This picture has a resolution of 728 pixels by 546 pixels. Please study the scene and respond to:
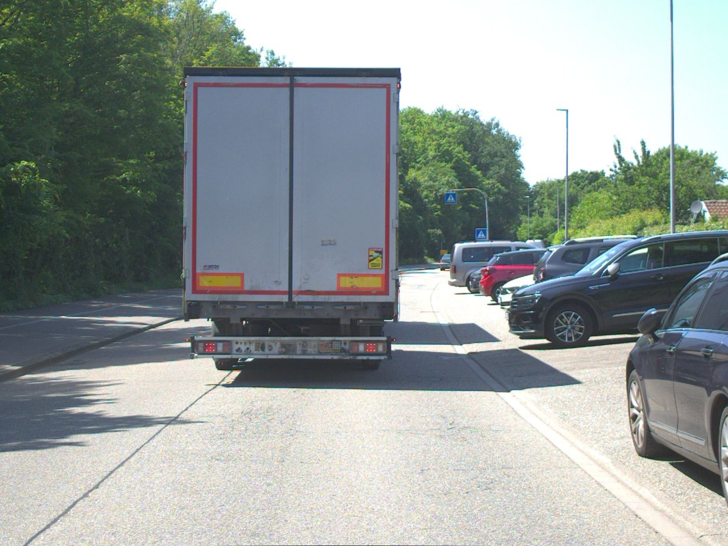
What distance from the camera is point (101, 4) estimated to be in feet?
163

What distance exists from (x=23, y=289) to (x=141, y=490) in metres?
33.8

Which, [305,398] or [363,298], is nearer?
[305,398]

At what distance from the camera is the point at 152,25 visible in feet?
164

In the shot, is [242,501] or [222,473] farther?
[222,473]

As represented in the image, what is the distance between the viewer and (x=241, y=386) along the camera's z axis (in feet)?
60.4

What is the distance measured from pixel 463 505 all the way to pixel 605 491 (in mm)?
1148

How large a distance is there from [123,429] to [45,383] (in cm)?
680

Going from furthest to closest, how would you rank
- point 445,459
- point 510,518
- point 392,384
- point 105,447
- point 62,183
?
1. point 62,183
2. point 392,384
3. point 105,447
4. point 445,459
5. point 510,518

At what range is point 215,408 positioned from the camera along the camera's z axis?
619 inches

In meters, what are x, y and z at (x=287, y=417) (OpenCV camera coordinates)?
(-0.73, 1.37, 14.86)

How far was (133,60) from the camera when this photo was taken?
48861mm

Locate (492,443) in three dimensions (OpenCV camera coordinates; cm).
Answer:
(106, 141, 1295)

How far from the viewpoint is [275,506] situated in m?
9.51

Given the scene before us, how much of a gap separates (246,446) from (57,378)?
9.25 metres

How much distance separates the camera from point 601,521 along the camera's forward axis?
29.7 feet

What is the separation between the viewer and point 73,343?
88.9 feet

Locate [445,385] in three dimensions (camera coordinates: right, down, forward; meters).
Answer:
(0.99, 1.35, 18.94)

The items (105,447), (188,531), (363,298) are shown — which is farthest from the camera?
(363,298)

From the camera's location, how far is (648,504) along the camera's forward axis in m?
9.79

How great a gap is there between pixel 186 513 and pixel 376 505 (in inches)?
45.8

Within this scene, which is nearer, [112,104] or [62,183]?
[62,183]

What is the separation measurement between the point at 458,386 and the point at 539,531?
10045mm
